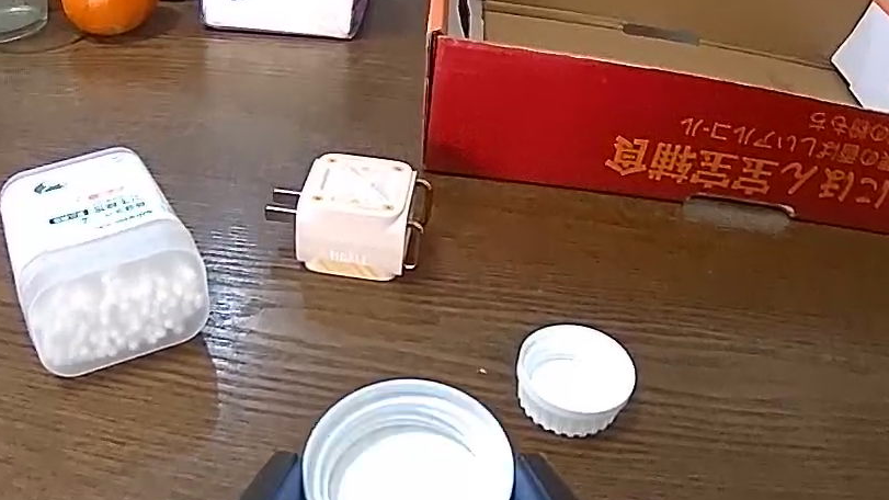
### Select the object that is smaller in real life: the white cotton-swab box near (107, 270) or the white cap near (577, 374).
the white cap

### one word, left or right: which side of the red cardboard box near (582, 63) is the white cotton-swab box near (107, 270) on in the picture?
left

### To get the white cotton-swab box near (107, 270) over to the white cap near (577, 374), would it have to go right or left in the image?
right

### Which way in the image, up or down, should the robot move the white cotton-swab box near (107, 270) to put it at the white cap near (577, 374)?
down

